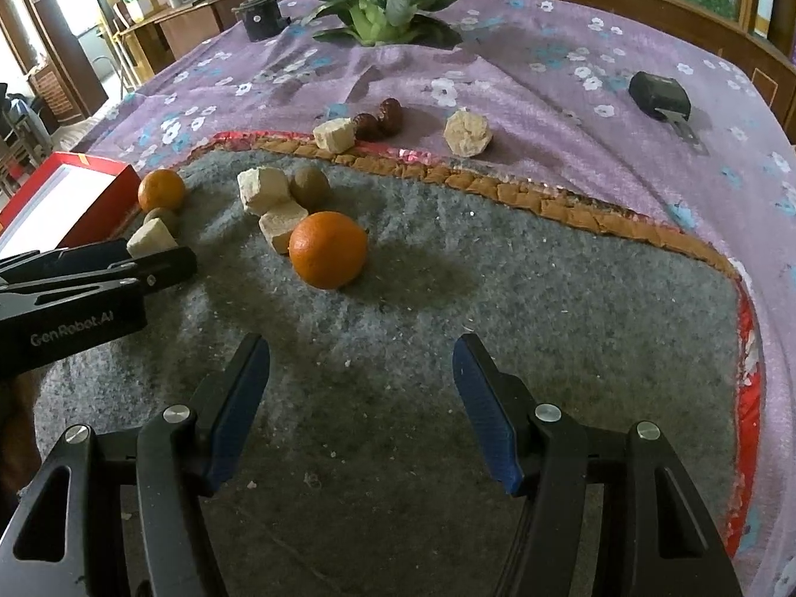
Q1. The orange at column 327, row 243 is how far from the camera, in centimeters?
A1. about 14.7 cm

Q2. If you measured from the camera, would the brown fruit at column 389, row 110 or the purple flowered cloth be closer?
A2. the brown fruit

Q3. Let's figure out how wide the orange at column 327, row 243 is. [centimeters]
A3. about 3.3 cm

